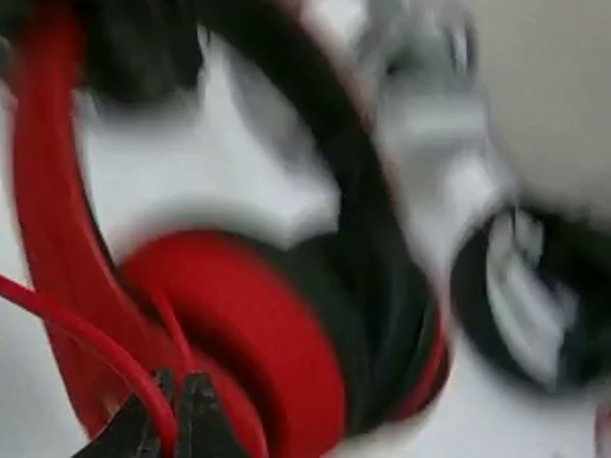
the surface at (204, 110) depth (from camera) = 58 centimetres
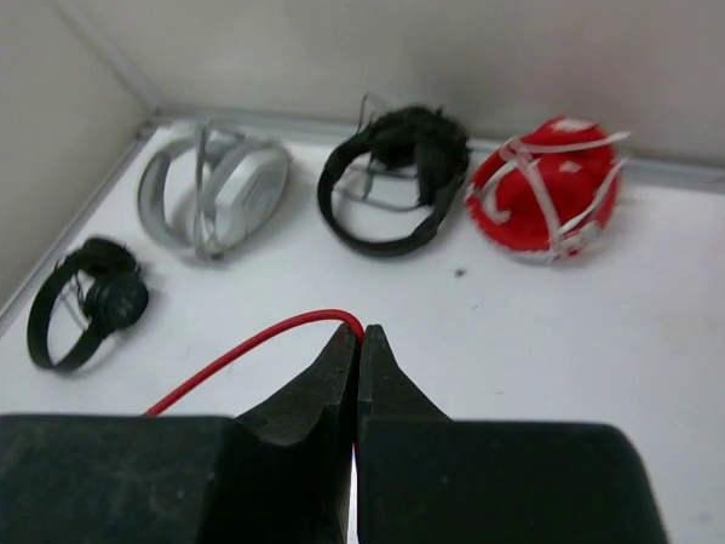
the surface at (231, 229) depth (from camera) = 55 centimetres
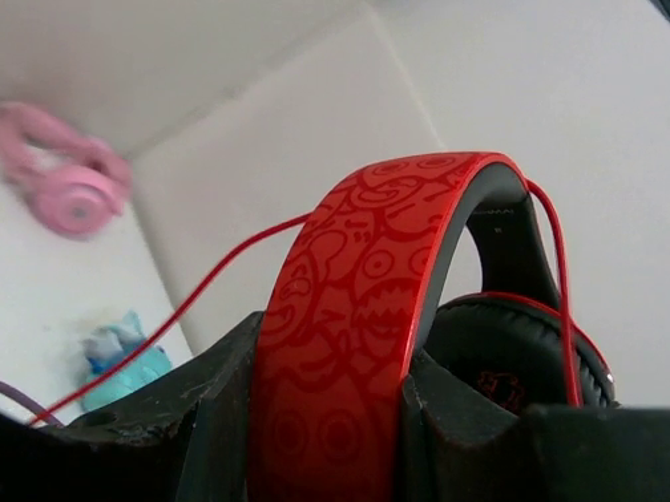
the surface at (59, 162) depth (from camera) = 74 centimetres
